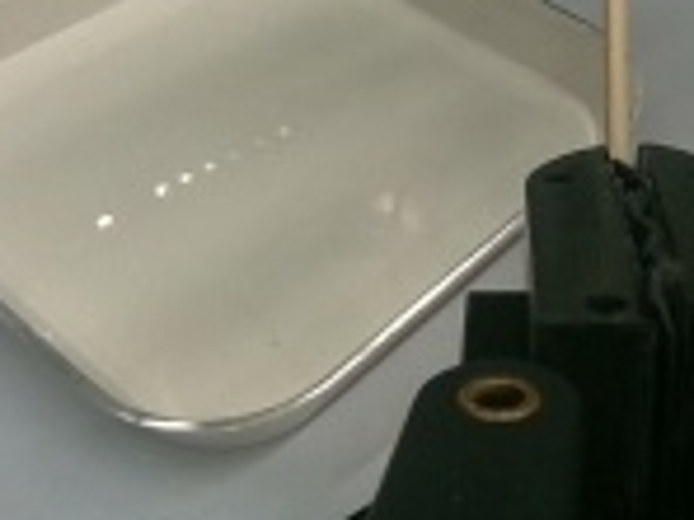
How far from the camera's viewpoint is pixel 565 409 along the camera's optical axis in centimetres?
7.0

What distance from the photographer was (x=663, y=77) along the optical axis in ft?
0.885

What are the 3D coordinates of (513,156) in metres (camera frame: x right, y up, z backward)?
(0.042, 0.026, -0.249)

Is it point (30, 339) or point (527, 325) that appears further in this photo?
point (30, 339)

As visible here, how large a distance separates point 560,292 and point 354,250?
152 millimetres

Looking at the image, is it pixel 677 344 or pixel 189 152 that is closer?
pixel 677 344

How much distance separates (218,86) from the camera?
27.1 centimetres

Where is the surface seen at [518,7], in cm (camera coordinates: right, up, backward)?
(4.6, 6.8, -26.5)

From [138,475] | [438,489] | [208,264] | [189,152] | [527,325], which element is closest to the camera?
[438,489]

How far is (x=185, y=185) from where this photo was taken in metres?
0.248

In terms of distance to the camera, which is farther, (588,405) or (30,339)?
(30,339)

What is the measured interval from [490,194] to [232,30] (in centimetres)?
9.2

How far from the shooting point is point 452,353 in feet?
0.700

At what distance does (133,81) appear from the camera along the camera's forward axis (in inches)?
10.75

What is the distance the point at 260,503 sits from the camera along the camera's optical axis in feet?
0.641

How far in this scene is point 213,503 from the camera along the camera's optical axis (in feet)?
0.644

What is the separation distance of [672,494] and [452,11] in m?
0.220

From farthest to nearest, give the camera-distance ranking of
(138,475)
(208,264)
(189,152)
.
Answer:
(189,152) > (208,264) > (138,475)

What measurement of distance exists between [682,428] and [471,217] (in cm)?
16.1

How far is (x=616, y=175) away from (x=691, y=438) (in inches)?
1.42

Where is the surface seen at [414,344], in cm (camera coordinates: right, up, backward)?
(1.5, -1.8, -21.6)

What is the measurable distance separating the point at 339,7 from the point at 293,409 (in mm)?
140

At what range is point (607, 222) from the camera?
9.1cm
